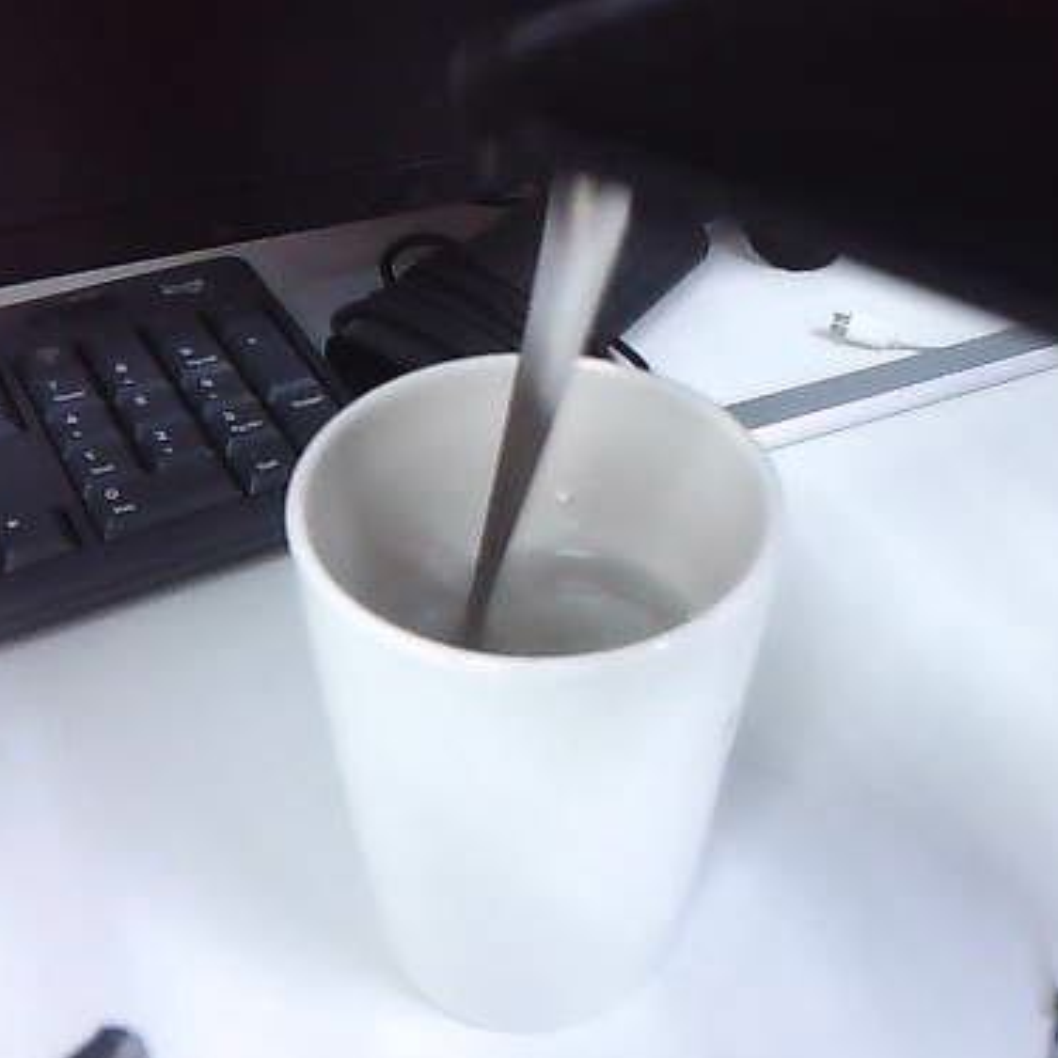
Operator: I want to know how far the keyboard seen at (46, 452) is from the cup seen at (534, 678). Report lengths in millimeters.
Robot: ~226 mm
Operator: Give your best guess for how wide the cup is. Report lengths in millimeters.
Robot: ~73 mm
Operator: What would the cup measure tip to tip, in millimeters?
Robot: ~134 mm
